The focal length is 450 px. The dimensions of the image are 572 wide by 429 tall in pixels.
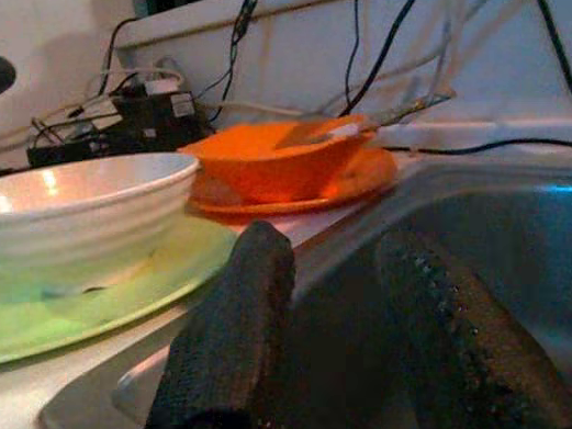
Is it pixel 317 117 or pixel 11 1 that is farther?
pixel 11 1

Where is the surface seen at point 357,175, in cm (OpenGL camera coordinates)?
(6.7, 3.7, -41.2)

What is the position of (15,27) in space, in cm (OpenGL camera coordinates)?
(-43.6, 30.2, -72.7)

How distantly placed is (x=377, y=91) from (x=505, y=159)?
169mm

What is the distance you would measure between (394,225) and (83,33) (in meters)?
0.709

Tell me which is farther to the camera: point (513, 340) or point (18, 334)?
point (18, 334)

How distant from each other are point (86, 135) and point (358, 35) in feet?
1.502

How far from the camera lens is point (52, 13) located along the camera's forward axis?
0.756 metres

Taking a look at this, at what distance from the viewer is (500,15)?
41.1 centimetres

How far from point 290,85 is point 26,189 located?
370 mm

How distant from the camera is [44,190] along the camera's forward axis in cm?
33.4

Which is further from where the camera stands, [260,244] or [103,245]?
[103,245]

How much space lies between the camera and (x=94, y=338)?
238 mm

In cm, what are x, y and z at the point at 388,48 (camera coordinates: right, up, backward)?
(10.4, 16.9, -44.0)

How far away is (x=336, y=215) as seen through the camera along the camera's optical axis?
0.364 meters

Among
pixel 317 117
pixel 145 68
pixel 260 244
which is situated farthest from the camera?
pixel 145 68

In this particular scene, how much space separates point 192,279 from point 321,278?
8.0 cm

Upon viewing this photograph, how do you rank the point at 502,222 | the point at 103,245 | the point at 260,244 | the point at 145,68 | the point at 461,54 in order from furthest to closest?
the point at 145,68 → the point at 461,54 → the point at 502,222 → the point at 103,245 → the point at 260,244

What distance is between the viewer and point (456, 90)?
0.468m

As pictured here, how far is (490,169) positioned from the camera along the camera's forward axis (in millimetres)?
409

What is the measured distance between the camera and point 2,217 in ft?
0.721

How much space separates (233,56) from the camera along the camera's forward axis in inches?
25.87

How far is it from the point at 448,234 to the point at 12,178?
349 mm
